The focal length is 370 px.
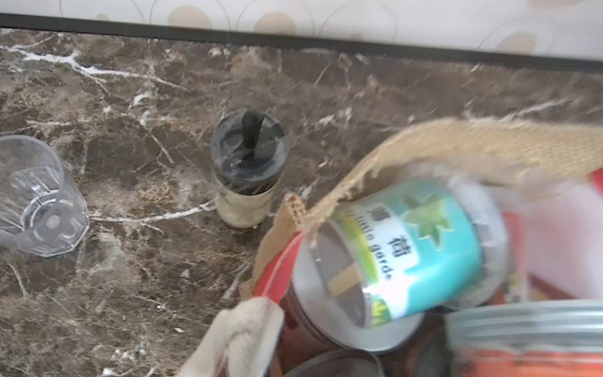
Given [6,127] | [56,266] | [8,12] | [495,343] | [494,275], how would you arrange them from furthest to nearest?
[8,12] > [6,127] > [56,266] > [494,275] > [495,343]

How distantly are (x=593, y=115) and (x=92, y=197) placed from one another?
0.614 m

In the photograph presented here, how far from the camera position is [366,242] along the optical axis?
0.160m

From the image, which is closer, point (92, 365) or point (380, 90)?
point (92, 365)

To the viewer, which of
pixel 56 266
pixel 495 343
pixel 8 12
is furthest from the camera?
pixel 8 12

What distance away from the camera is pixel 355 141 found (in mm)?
442

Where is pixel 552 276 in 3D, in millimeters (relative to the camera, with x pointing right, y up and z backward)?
(163, -55, -263)

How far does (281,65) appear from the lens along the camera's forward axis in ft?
1.514

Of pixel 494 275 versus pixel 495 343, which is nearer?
pixel 495 343

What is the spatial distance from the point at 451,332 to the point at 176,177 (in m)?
0.300

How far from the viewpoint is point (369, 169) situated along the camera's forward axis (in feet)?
0.506

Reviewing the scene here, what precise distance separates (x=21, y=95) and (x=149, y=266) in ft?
0.780

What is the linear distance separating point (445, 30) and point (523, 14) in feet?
0.303

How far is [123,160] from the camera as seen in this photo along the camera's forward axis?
0.376 meters

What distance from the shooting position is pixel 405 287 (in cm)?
15.9

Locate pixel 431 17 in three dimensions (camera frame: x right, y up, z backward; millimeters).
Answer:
(164, 206, -511)

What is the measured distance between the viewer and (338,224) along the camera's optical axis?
6.57 inches

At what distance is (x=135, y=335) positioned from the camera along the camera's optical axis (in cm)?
31.8

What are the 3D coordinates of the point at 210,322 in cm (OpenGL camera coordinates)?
(-8.7, -11.9, -33.6)

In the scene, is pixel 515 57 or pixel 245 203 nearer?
pixel 245 203

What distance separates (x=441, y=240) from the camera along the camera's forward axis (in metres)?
0.164

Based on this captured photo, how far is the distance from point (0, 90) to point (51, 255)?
0.196 m

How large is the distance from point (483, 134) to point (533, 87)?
42.5cm
